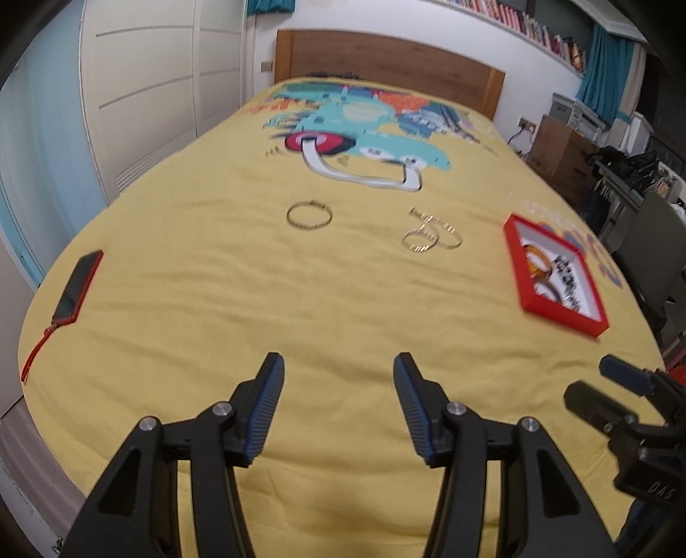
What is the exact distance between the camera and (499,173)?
0.680 m

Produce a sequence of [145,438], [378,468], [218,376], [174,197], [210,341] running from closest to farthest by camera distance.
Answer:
[145,438]
[378,468]
[218,376]
[210,341]
[174,197]

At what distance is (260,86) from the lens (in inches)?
56.99

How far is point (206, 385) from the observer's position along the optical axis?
218 mm

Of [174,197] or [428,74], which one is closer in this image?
[174,197]

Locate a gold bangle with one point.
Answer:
(309,215)

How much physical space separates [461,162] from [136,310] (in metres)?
0.847

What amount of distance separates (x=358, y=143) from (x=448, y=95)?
4.432 feet

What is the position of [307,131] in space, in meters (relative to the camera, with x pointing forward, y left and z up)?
(0.660, 0.093, 0.458)

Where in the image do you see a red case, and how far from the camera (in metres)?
[559,279], 0.362 metres

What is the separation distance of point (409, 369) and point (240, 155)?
0.634 m

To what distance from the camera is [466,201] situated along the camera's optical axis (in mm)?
467

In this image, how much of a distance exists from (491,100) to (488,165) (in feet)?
3.951

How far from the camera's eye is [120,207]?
42.3 centimetres

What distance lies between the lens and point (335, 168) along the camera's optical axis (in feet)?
1.654

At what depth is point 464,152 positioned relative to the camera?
754 millimetres

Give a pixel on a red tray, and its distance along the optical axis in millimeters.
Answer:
(528, 301), 296 millimeters

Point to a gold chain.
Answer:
(431, 235)

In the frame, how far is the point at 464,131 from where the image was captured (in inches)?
40.72

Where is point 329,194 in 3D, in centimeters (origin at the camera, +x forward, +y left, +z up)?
(43.5, 1.7, 16.4)

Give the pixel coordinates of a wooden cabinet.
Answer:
(562, 150)

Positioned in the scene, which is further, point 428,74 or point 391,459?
point 428,74
